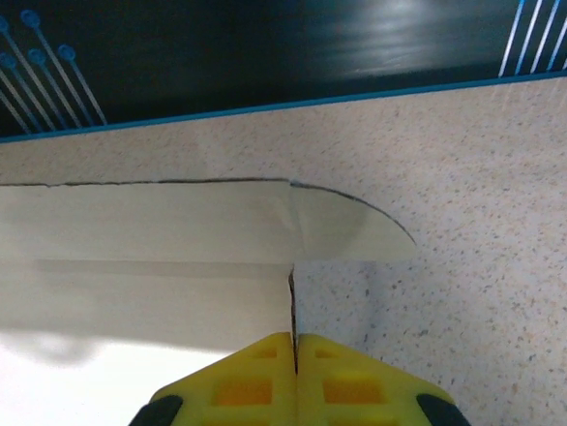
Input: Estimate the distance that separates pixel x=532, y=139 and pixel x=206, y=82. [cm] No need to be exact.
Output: 36 centimetres
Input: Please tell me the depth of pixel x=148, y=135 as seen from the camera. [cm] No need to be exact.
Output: 46 centimetres
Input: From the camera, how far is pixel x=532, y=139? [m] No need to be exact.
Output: 0.36 metres
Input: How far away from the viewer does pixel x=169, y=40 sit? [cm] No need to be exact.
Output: 43 centimetres
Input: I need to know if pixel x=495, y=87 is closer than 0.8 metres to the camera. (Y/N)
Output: Y
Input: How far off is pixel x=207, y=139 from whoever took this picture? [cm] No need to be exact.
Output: 43 centimetres
